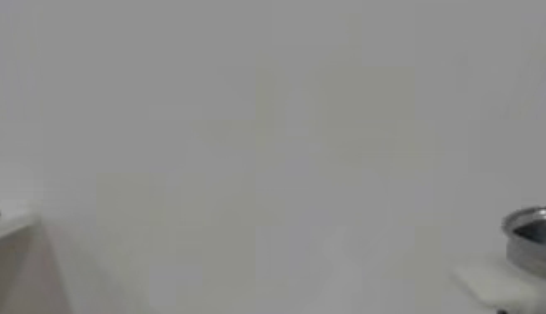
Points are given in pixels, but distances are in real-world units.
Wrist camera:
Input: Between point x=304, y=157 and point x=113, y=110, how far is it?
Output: about 24.7 cm
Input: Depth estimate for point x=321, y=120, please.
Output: about 68.5 cm
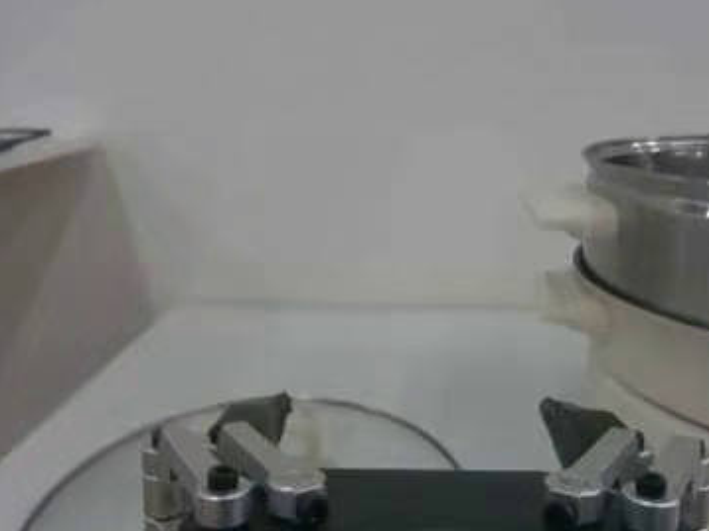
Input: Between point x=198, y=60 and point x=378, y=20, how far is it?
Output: about 20.0 cm
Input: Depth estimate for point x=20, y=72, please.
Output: about 73.5 cm
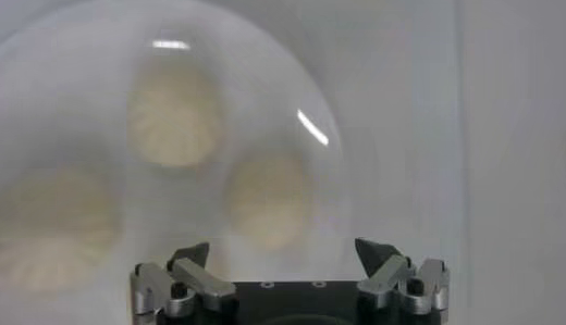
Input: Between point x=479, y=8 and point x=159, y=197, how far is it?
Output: about 46.1 cm
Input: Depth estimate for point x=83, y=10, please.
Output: about 24.5 cm
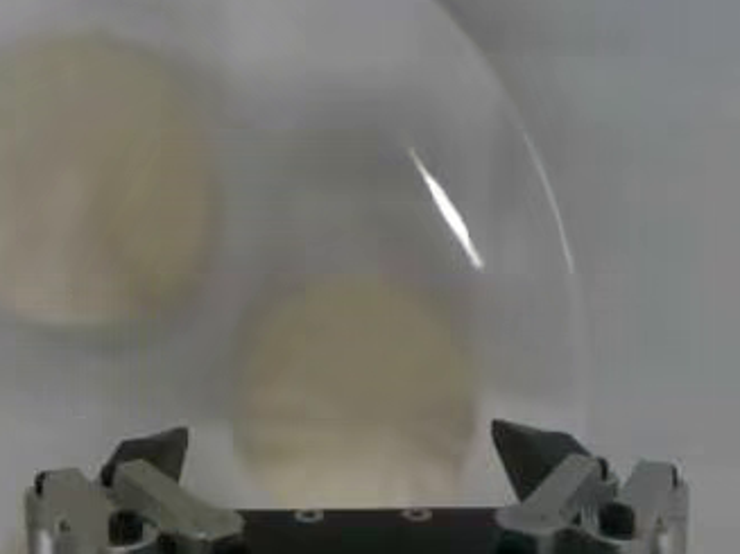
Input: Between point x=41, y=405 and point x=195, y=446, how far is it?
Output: about 4.9 cm
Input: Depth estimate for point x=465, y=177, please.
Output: about 25.0 cm
